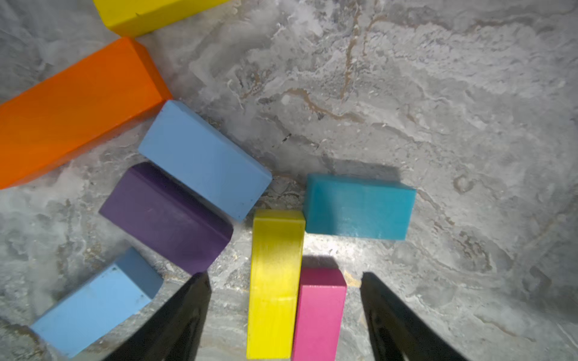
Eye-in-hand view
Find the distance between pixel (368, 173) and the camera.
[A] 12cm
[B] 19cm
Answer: A
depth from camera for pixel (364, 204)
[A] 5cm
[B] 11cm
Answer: B
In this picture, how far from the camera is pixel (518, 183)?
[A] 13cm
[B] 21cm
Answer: A
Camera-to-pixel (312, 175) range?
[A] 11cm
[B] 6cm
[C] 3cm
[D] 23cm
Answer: A
